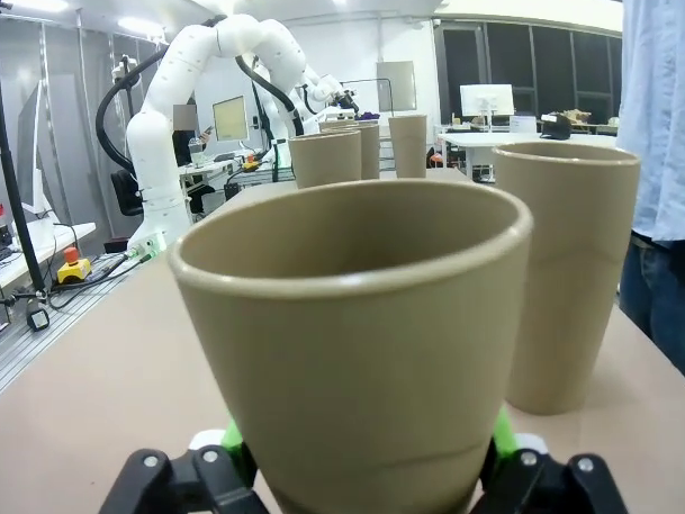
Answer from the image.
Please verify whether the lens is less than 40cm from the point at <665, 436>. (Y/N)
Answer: Y.
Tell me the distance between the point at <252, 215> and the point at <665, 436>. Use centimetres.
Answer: 26.9cm.
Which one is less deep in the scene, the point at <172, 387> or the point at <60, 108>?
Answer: The point at <172, 387>.
